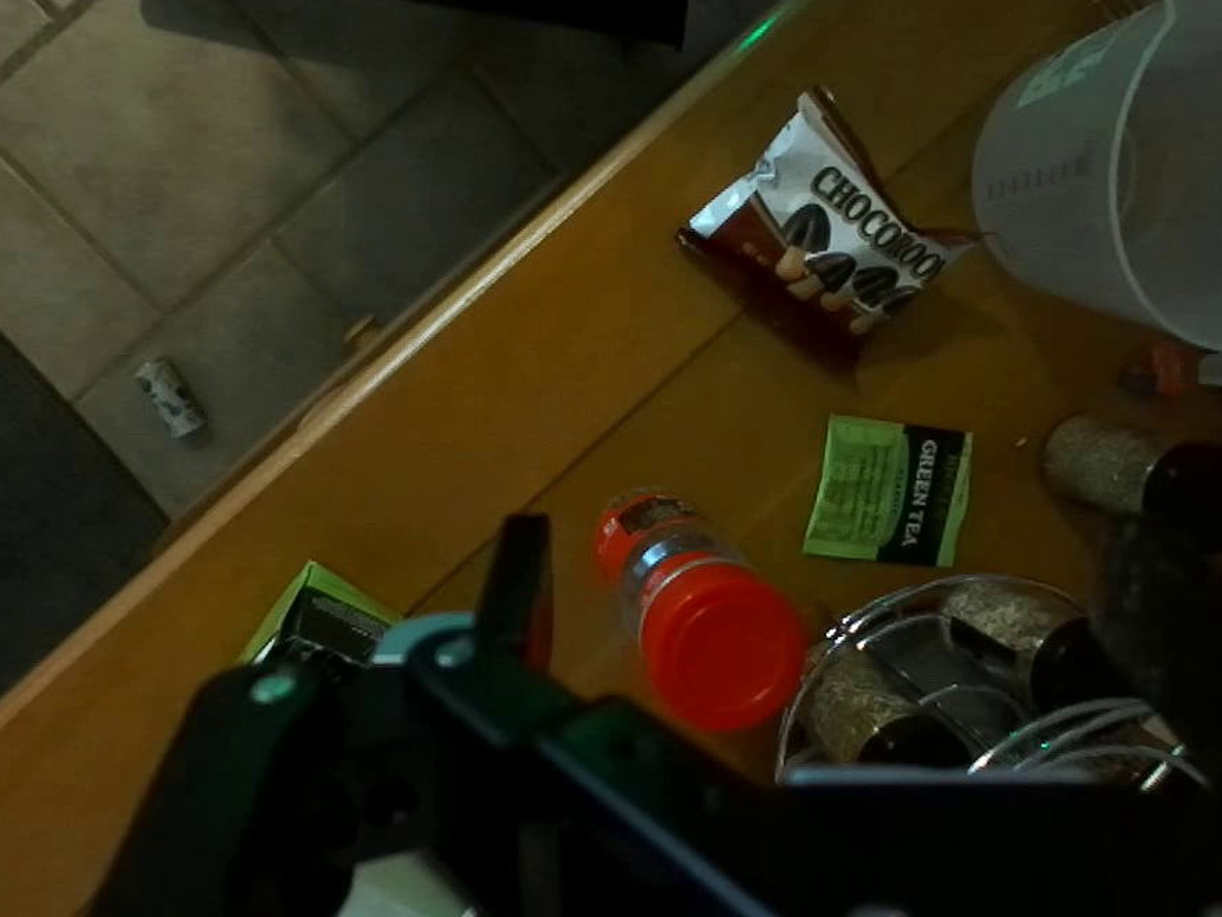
Please provide the camera-relative position of the snack packet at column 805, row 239 as an (x, y, z) triple in inches, using the convention x right, y up, z forward. [2.7, 3.0, 16.5]
Where in 3D space is the red-capped jar, relative to the camera? Use the camera axes x right, y up, z forward and give the answer in inches. [1.0, -2.6, 13.1]
